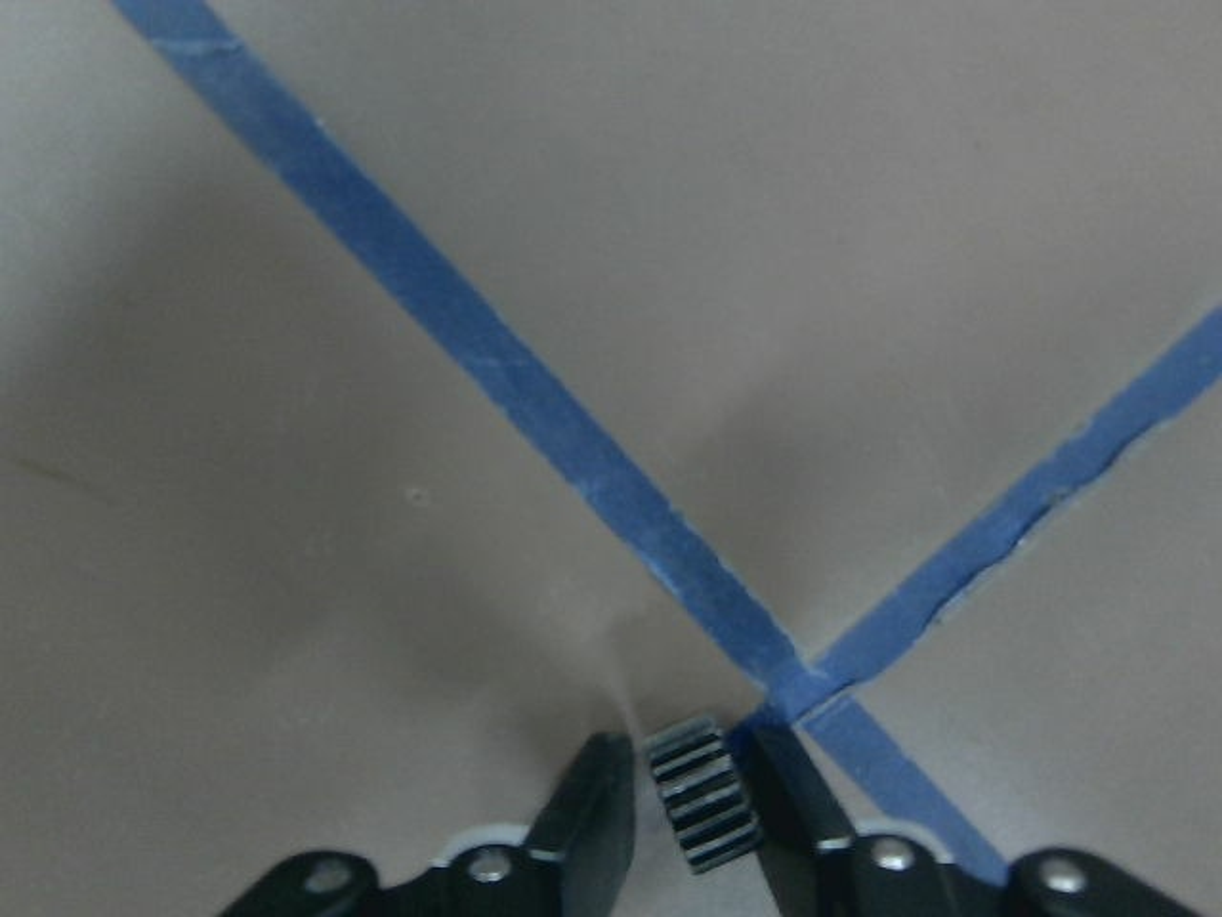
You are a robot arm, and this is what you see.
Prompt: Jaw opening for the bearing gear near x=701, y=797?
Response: roughly 0.013 m

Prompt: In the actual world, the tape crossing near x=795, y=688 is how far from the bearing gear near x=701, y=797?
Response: My estimate is 0.025 m.

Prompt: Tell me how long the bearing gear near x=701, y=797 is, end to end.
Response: Roughly 0.023 m.

